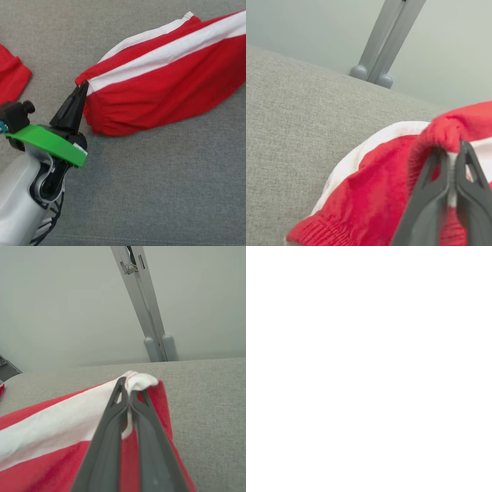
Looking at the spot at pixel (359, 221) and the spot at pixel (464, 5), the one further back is the spot at pixel (464, 5).
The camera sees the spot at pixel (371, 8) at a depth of 593 millimetres.
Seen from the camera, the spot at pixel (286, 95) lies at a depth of 287 millimetres.
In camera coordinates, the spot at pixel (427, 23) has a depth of 613 millimetres.
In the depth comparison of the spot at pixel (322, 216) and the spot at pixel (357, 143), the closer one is the spot at pixel (322, 216).
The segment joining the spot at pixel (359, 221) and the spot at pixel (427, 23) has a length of 552 millimetres.
